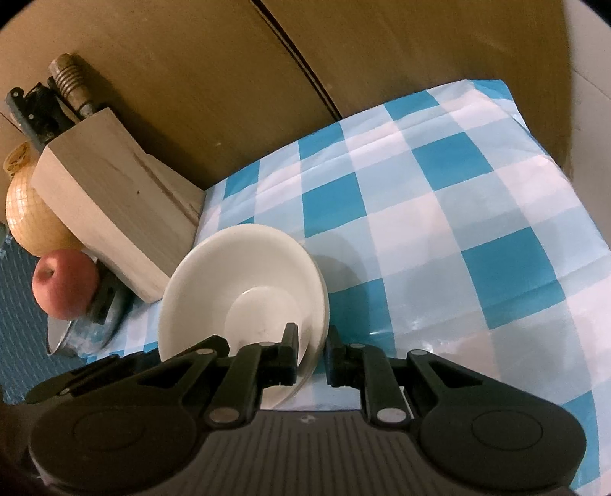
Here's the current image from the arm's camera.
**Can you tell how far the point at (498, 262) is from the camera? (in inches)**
About 5.8 inches

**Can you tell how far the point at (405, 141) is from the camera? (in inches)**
About 9.2 inches

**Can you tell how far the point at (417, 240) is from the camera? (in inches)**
About 7.2 inches

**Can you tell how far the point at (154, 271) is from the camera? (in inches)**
About 10.7 inches

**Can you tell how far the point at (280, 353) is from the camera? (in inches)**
About 4.0 inches

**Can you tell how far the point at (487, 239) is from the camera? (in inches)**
About 6.2 inches

